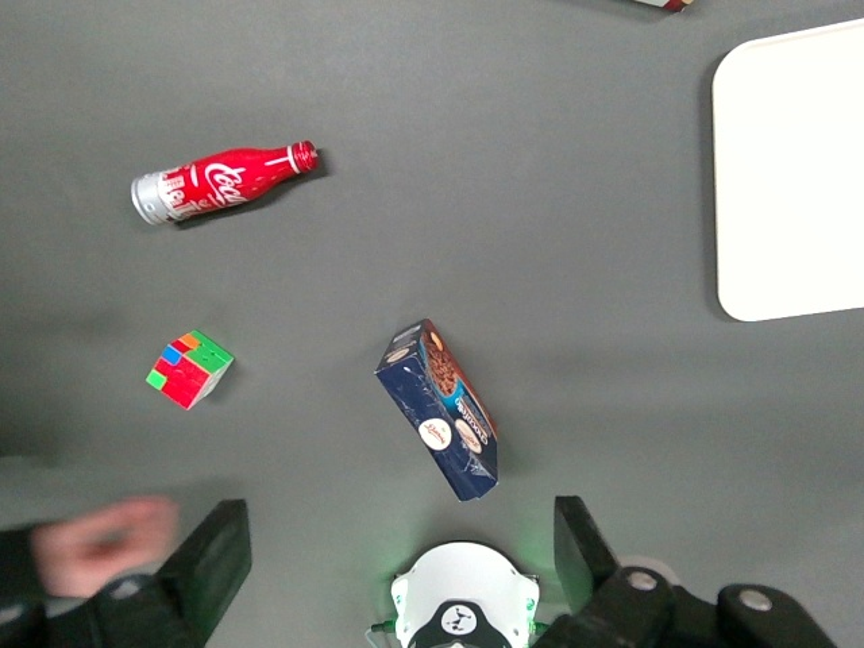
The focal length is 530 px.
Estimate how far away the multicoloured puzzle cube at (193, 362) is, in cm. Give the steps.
True size ≈ 7.3 cm
Edges: (169, 397), (210, 339)
Size in the image = √((210 − 169)² + (397 − 339)²) = 71 px
Depth = focal length × true size / size in the image = 530 × 7.3 / 71 = 54.5 cm
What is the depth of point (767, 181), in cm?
49.1
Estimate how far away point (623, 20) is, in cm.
46.3
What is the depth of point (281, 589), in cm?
69.2
